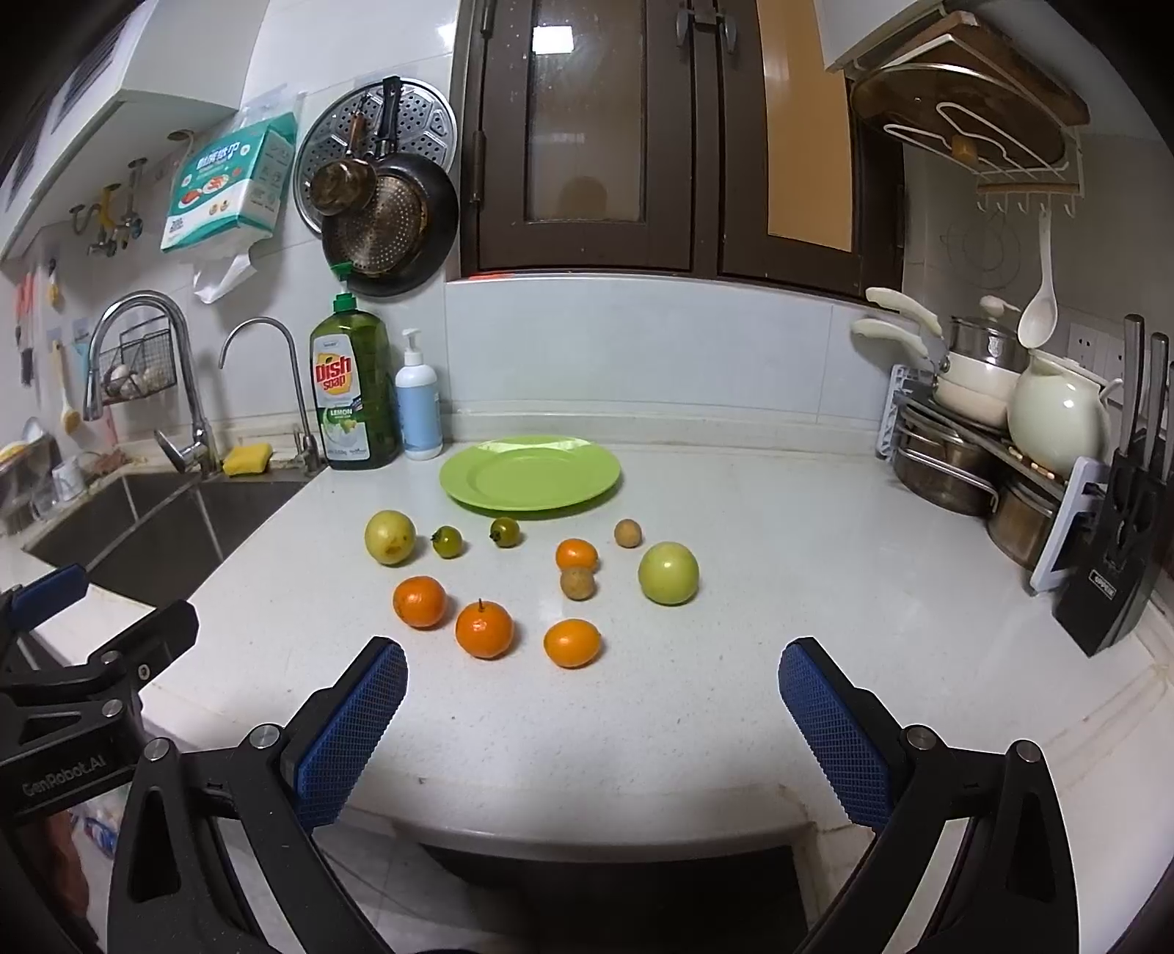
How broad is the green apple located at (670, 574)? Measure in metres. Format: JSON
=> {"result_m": 0.047}
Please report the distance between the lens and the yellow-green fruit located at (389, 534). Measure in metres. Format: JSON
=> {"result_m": 0.373}
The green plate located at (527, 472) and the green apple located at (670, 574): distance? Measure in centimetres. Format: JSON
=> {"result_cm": 28.9}
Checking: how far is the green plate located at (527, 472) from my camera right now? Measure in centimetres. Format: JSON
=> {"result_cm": 57.3}
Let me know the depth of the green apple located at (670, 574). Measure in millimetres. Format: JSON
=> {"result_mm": 339}
